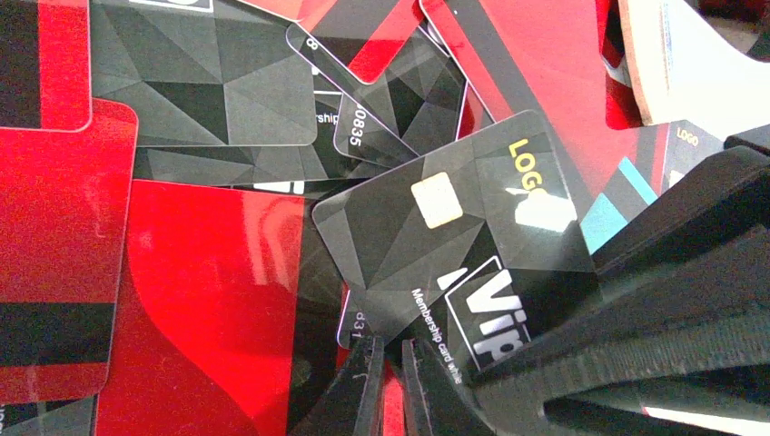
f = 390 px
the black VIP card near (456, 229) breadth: 54 mm
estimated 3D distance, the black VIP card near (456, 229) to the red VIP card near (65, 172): 76 mm
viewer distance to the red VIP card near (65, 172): 69 mm
